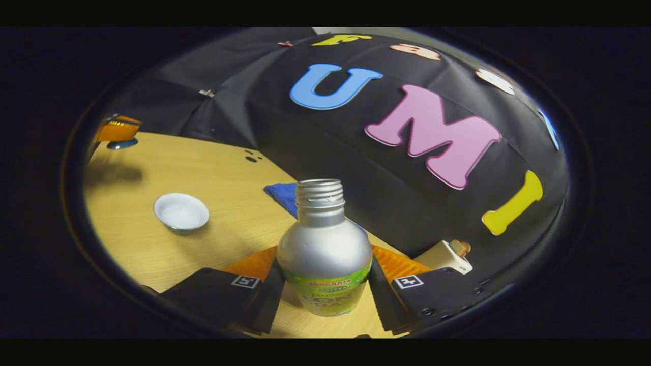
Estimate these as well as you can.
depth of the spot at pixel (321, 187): 9.0 cm
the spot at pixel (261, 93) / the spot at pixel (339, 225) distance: 64.9 cm
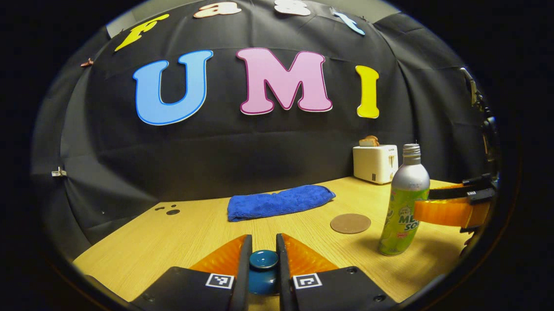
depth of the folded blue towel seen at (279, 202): 44.6 cm
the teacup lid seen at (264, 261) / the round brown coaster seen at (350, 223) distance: 28.5 cm
